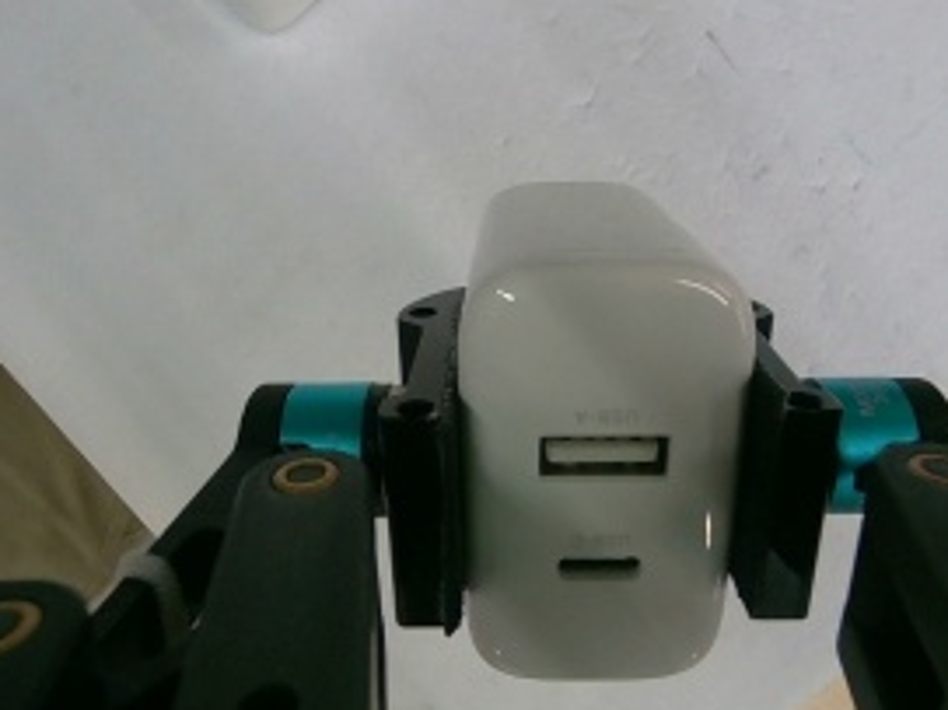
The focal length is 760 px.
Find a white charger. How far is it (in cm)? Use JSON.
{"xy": [610, 323], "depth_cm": 8.4}
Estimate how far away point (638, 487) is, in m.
0.089
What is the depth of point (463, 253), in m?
0.239
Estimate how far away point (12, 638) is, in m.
0.055
